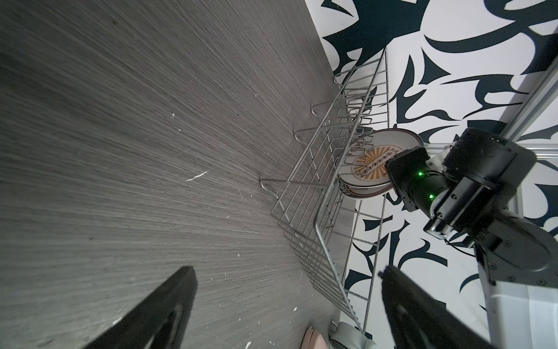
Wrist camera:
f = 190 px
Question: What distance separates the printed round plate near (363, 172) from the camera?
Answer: 18.5 inches.

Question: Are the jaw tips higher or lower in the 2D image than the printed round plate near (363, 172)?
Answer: Lower.

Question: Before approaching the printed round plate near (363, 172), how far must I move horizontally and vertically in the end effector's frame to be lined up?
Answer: Right by 7.5 inches, then down by 5.3 inches.

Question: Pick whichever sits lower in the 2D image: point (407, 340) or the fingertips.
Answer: Point (407, 340).

